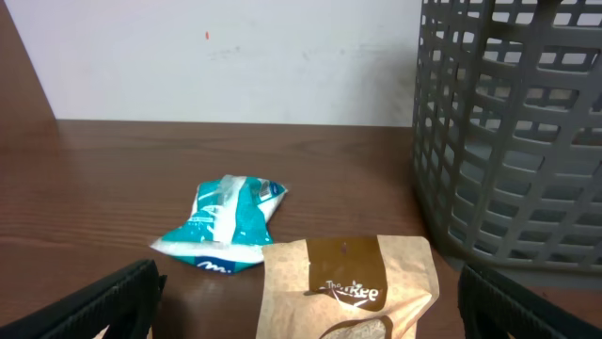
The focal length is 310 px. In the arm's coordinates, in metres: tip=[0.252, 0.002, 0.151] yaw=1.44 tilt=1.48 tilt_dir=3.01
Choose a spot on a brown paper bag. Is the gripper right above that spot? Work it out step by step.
Brown paper bag: pixel (348, 282)
Going straight down, the gripper lands: below the image
Gap right in the image ≈ 0.041 m
Gap up in the image ≈ 0.111 m
Image right, in the arm's axes = (cos(yaw), sin(yaw)) = (cos(1.44), sin(1.44)) = (0.130, 0.991)
Image up, in the arm's axes = (-sin(yaw), cos(yaw)) = (-0.991, 0.130)
Move = gap right × image right + gap up × image up = 0.041 × (0.130, 0.991) + 0.111 × (-0.991, 0.130) = (-0.105, 0.055) m
Target = tip + move = (0.252, 0.002) + (-0.105, 0.055) = (0.147, 0.057) m
Length of the move = √((-0.105)² + 0.055²) = 0.119 m
Lined up (within 0.02 m)? 0.119 ≥ 0.02, so no
